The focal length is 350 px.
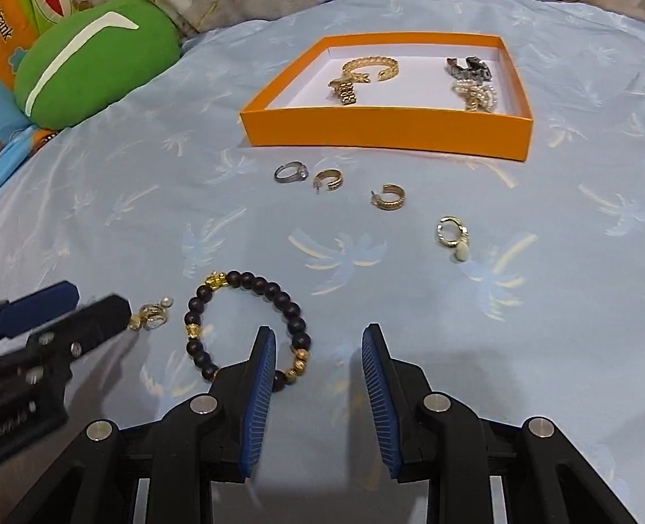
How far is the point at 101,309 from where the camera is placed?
131 mm

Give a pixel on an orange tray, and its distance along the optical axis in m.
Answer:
[385,131], 0.217 m

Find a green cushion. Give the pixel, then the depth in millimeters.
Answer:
(95, 57), 461 millimeters

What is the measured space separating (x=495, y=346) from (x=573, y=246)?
74 millimetres

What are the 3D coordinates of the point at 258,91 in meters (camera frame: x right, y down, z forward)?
(-0.070, -0.185, 0.347)

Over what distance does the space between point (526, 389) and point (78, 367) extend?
0.219 meters

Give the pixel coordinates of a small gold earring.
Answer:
(152, 315)

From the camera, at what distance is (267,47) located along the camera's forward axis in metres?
0.423

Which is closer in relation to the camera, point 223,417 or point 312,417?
point 223,417

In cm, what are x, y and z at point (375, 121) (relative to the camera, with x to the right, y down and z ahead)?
(3.4, -9.1, 21.3)

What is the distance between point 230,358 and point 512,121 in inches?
7.96

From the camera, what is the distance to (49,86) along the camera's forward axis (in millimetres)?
439

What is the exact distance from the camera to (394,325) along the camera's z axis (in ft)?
0.470

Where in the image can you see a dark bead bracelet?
[248, 324]

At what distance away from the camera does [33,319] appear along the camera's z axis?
0.142 metres

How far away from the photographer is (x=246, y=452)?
0.068 meters

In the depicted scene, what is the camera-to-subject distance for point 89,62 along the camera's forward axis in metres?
0.459

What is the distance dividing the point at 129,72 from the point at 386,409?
66.5 centimetres

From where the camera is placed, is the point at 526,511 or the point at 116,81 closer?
the point at 526,511

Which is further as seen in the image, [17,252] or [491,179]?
[17,252]

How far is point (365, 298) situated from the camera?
0.508 ft

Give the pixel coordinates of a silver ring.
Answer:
(291, 172)
